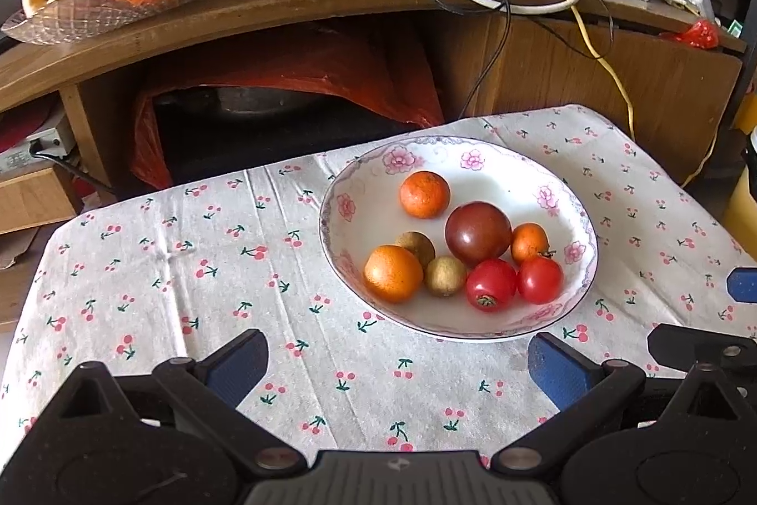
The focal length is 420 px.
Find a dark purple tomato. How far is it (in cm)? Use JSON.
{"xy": [477, 233], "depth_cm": 24.5}
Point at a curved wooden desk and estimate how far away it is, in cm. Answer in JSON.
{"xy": [284, 20], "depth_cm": 28.3}
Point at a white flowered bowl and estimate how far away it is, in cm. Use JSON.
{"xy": [506, 164], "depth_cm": 31.4}
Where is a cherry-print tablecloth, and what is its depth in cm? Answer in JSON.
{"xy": [200, 264], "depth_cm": 25.6}
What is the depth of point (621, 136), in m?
0.383
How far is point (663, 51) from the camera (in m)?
0.391
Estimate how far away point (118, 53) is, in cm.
23.2
